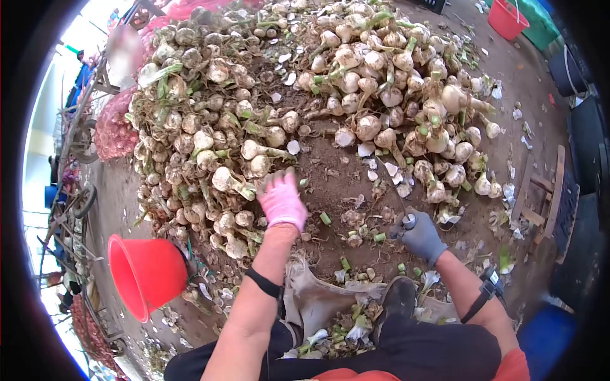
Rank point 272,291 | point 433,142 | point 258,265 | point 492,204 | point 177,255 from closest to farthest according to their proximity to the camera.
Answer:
point 272,291 → point 258,265 → point 433,142 → point 492,204 → point 177,255

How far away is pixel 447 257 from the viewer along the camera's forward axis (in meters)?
0.267

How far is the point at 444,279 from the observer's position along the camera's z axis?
270mm

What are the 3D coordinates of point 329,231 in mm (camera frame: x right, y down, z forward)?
(34, 112, 489)

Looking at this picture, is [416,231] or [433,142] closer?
[416,231]

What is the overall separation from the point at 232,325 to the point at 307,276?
0.757 feet

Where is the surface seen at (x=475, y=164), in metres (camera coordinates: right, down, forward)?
(0.430, -0.063, 0.393)

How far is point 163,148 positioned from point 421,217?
27.89 inches

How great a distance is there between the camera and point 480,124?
0.425 meters

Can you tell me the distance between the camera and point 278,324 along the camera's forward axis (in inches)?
16.18

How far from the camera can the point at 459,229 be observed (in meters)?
0.429

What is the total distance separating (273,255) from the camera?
0.311 meters

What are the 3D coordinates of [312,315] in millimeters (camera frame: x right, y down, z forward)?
(-10, 344, 443)

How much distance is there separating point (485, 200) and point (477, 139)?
0.187 m

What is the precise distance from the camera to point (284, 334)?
40.1cm

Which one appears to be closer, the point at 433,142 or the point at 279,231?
the point at 279,231

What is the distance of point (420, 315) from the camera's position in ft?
1.288

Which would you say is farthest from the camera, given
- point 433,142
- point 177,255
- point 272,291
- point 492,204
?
point 177,255

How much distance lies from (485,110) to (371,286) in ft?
1.568

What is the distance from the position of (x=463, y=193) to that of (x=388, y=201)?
0.772 ft

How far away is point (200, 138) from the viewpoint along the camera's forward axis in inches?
15.46

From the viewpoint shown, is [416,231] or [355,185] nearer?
[416,231]

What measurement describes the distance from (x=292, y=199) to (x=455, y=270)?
32.9cm
